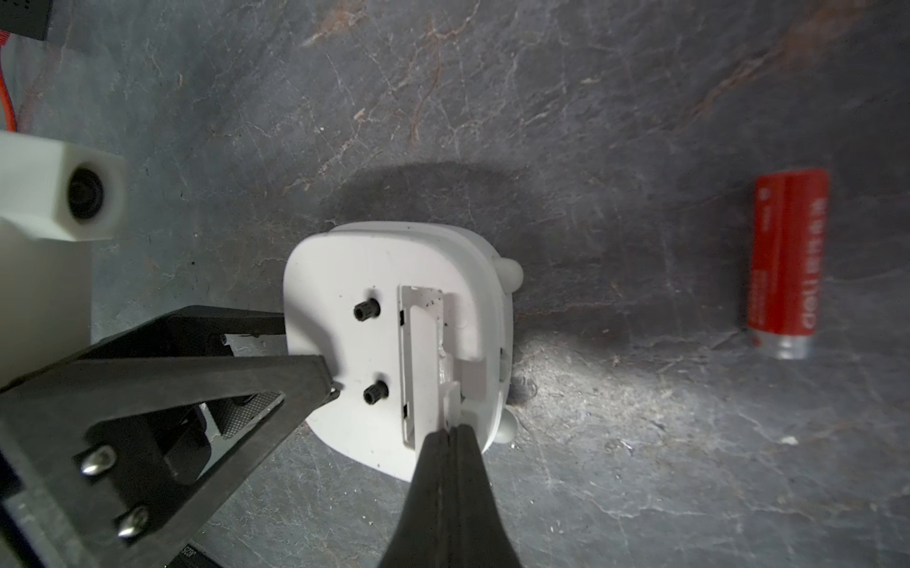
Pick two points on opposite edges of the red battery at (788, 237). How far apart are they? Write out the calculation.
Actual span ≈ 4.8 cm
Opposite edges: (781, 358), (793, 170)
Span in the image = √((793 − 781)² + (358 − 170)²) = 188 px
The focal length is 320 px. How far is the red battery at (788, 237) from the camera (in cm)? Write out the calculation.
Depth = focal length × actual span / span in the image = 320 × 4.8 / 188 = 8.2 cm
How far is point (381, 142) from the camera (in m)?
0.145
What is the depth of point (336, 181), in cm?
15.9
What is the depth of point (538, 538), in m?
0.146
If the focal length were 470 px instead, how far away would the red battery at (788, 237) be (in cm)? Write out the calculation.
Depth = focal length × actual span / span in the image = 470 × 4.8 / 188 = 12.0 cm
